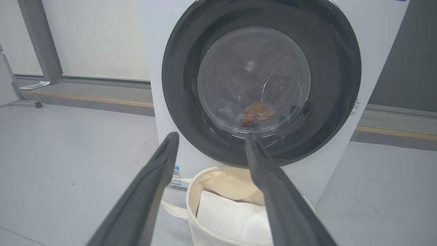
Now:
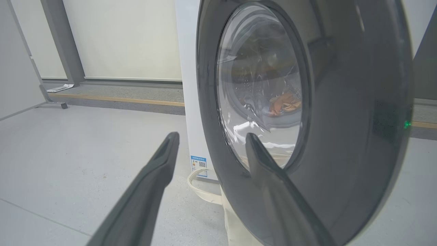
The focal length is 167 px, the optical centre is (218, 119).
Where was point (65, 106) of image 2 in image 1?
[40, 105]
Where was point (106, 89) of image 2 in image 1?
[84, 88]
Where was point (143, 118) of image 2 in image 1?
[122, 120]
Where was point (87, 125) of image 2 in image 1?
[60, 127]
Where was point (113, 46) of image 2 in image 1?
[93, 44]
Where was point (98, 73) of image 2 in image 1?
[77, 71]
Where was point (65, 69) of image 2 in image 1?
[41, 66]
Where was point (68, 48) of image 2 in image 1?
[44, 44]
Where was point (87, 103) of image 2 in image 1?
[64, 102]
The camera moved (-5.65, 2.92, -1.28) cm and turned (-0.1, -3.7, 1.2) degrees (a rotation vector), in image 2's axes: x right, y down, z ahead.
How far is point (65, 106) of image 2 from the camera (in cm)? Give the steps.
Match in image 1: (40, 105)
Lens distortion: too large to triangulate
Estimated depth ≈ 153.7 cm
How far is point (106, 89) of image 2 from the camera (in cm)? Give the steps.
Match in image 1: (84, 88)
Lens distortion: small
With the camera's turn undone = (84, 88) rotated by (0.1, 3.7, -1.2) degrees = (100, 92)
Disparity in x = 100 − 106 = -6 px, too small to triangulate
Estimated depth ≈ 162.4 cm
